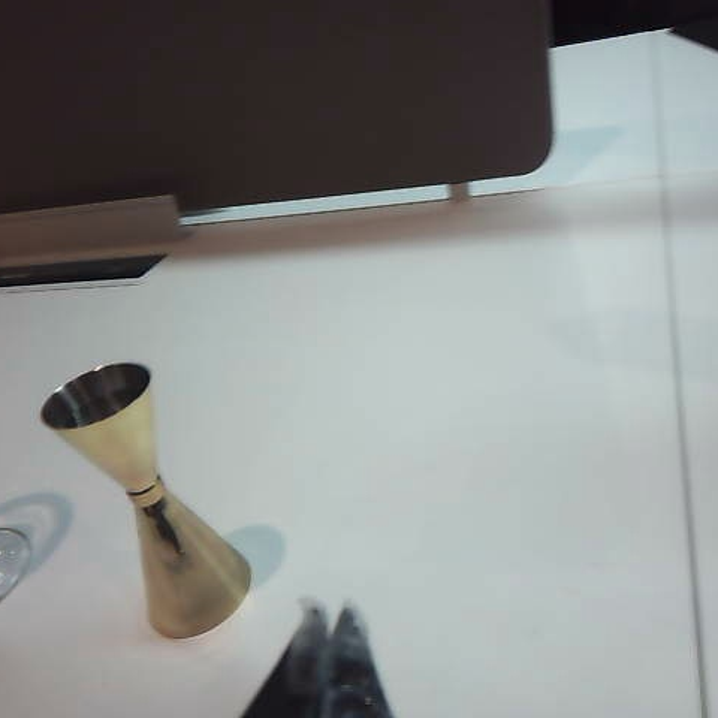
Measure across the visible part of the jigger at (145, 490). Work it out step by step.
Physical size ~ 13.2 cm
Opposite edges: (84, 374), (216, 624)
Size in pixels = sqrt((216 - 84)**2 + (624 - 374)**2) = 283 px
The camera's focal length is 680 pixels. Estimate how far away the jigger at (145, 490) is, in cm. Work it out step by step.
Depth = focal length * physical size / size in pixels = 680 * 13.2 / 283 = 31.7 cm
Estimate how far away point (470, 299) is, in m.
0.536
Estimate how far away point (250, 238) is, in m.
0.759
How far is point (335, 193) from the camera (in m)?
0.735
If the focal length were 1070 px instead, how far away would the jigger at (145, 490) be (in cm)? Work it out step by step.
Depth = focal length * physical size / size in pixels = 1070 * 13.2 / 283 = 49.9 cm
